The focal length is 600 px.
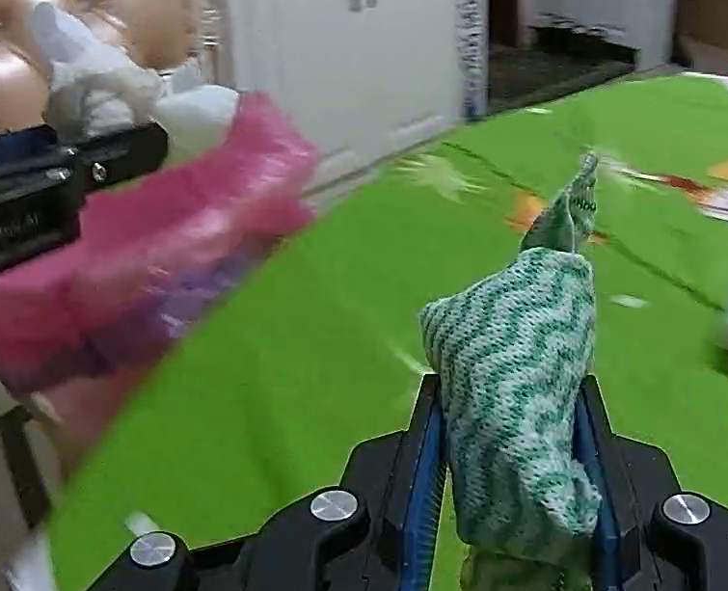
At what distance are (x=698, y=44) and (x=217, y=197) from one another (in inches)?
154.26

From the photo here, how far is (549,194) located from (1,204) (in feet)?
0.986

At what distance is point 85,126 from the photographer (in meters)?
0.196

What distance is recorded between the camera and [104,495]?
212mm

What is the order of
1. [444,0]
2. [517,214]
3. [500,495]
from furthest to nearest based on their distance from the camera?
[444,0] → [517,214] → [500,495]

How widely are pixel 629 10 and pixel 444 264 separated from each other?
10.179 ft

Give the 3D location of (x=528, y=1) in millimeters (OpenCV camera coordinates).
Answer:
(916, -1751, 3125)

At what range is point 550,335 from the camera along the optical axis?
0.343 feet

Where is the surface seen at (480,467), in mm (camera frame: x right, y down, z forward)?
(19, 29, 95)

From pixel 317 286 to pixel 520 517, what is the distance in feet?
0.730

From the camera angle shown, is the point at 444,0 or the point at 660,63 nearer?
the point at 444,0

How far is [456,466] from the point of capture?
0.101m

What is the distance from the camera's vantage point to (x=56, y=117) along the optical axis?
0.199 metres

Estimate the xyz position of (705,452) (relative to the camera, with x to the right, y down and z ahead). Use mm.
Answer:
(122, 61, 188)

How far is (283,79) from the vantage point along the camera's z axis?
5.307 ft

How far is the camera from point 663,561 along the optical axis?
66 mm

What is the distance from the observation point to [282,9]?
4.944ft

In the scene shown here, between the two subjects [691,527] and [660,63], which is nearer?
[691,527]

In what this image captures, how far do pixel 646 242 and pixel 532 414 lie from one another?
24.0cm

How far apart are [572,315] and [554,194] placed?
25.6 cm

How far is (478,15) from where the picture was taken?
2.074 m

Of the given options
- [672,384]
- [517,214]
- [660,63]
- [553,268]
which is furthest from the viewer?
[660,63]

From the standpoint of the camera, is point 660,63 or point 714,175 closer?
point 714,175
